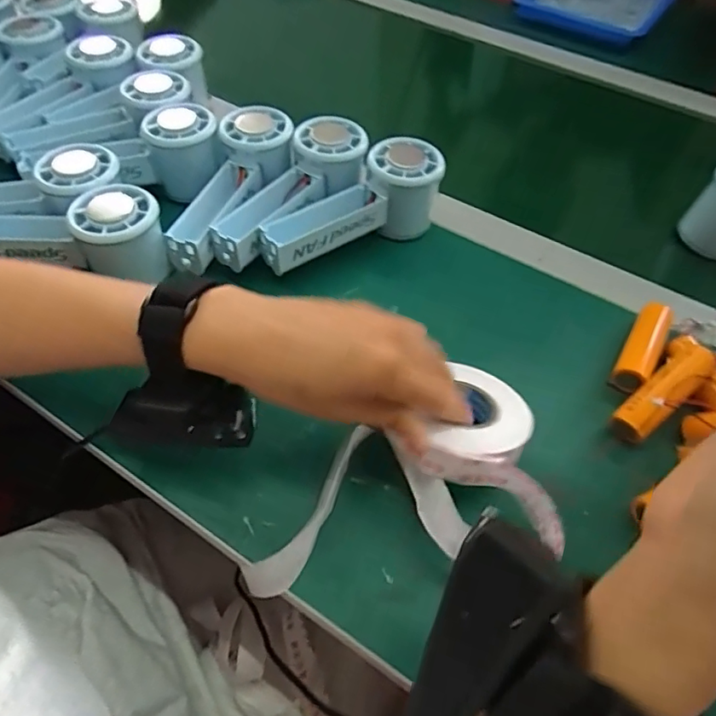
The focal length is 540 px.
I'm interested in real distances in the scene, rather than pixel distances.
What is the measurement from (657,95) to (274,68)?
646mm

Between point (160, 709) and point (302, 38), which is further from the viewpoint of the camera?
point (302, 38)

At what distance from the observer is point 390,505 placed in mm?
305

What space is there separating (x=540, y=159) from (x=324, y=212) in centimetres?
80.0

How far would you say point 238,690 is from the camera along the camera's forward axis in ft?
1.290

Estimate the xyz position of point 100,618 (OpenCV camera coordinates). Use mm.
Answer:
(-163, 165, 340)

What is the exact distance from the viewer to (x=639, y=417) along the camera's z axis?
12.48 inches

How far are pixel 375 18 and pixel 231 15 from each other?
325 millimetres

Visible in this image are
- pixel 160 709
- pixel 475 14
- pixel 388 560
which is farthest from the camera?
pixel 475 14

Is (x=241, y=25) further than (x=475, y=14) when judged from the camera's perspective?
Yes

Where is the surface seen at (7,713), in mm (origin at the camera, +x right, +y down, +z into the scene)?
(-126, 127, 193)

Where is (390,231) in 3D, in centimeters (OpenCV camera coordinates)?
(2.6, -10.1, 42.8)

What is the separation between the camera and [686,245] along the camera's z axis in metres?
0.456

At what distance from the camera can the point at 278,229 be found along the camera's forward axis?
37.3 cm

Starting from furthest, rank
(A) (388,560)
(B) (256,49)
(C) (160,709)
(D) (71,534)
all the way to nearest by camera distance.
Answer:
(B) (256,49), (D) (71,534), (C) (160,709), (A) (388,560)

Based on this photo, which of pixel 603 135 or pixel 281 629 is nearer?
pixel 281 629

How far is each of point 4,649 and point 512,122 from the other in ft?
3.503

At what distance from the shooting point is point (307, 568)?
280 millimetres

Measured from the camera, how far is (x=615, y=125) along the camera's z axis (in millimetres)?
882

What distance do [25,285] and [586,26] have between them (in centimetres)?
69.8

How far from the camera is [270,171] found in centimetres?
42.5

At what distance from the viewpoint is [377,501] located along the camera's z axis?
306 millimetres

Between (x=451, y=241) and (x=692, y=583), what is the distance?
0.329 metres
